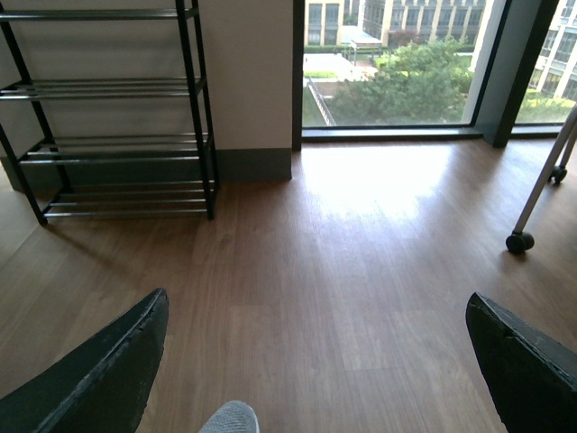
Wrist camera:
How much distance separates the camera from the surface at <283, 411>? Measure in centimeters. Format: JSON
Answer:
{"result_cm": 58.5}
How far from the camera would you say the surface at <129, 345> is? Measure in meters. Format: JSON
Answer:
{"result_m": 0.076}
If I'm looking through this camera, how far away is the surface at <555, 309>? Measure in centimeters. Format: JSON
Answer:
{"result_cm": 77.1}
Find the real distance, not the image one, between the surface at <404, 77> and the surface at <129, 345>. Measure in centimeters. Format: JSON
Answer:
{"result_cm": 154.8}
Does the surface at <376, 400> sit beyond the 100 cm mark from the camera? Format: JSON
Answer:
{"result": false}
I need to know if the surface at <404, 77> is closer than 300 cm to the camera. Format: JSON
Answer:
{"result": true}
